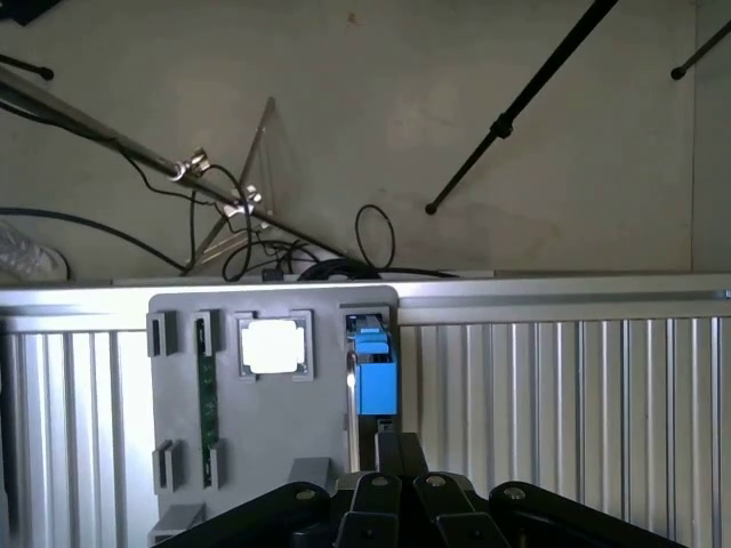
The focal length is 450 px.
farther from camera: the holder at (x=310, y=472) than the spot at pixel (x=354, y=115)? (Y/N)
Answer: N.
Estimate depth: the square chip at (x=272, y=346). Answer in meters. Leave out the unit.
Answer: 0.362
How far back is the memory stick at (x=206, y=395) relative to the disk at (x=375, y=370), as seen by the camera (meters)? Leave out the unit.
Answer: 0.134
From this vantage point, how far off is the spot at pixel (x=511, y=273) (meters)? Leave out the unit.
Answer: 1.233
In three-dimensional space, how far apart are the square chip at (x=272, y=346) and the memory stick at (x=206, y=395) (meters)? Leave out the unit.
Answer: 0.065
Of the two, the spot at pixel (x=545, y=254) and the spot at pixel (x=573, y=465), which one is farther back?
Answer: spot at pixel (x=545, y=254)
